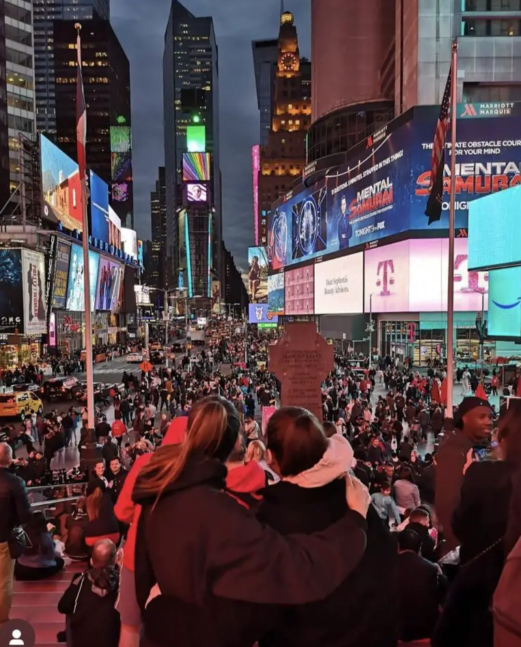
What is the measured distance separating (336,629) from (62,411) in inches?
1026

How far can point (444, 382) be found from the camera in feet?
71.7

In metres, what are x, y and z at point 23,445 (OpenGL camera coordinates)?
(-8.20, -4.23, -18.28)

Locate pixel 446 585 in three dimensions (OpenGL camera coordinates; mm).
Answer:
(1291, -1823, -3674)

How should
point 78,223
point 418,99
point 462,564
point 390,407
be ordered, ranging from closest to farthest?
1. point 462,564
2. point 390,407
3. point 418,99
4. point 78,223

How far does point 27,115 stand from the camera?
201 feet

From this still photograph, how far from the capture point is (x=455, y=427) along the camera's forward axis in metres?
4.47

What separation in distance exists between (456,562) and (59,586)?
4061mm

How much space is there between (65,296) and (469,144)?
39.2 metres

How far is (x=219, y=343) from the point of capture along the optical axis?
211 feet

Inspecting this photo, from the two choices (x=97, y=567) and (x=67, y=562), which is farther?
(x=67, y=562)

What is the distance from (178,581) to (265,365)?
3150 centimetres

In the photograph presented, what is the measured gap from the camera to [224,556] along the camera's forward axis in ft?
6.12

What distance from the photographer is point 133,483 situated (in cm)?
234

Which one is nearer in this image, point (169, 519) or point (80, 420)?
point (169, 519)

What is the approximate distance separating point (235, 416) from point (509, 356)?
4171 centimetres

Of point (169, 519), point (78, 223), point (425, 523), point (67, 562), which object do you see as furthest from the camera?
point (78, 223)

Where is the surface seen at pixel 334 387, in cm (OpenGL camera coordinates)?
(328, -283, -2337)

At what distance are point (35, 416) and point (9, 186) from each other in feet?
148

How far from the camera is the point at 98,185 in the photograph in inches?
2980

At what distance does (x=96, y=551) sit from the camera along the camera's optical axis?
321 cm

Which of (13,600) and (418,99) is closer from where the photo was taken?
(13,600)

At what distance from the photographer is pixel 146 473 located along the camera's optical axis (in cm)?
213
